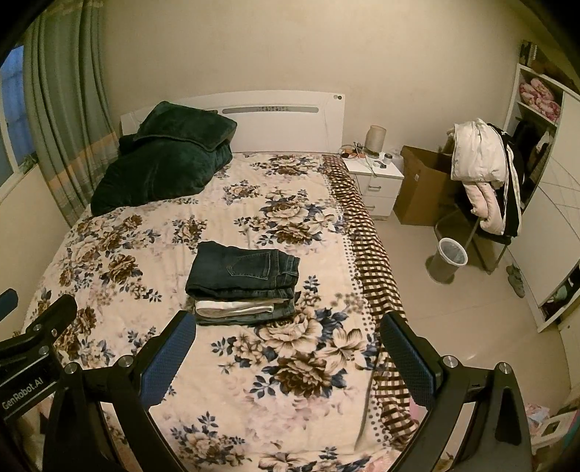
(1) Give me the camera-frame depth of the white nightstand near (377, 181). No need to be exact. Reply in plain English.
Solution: Relative to the camera, the white nightstand near (377, 181) sits at a depth of 147 centimetres.
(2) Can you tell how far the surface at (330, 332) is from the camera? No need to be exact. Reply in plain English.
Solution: The surface at (330, 332) is at a depth of 61 centimetres.
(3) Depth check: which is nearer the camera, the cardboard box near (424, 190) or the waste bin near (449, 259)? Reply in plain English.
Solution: Between the cardboard box near (424, 190) and the waste bin near (449, 259), the one closer to the camera is the waste bin.
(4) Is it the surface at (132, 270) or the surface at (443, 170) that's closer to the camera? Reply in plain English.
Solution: Out of the surface at (132, 270) and the surface at (443, 170), closest to the camera is the surface at (132, 270).
